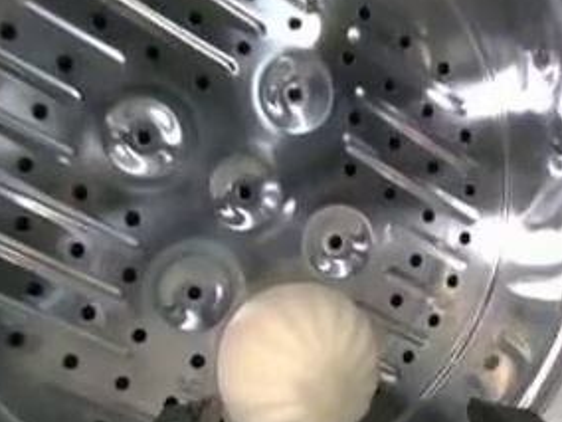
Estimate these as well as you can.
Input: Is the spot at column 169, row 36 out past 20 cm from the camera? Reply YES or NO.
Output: YES
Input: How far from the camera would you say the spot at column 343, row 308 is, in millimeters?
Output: 288
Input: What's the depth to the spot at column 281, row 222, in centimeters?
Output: 31.2
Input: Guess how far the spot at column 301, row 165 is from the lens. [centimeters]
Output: 31.3
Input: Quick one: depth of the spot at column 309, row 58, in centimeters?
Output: 31.2
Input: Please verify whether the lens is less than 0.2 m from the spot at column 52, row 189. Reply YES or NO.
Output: NO
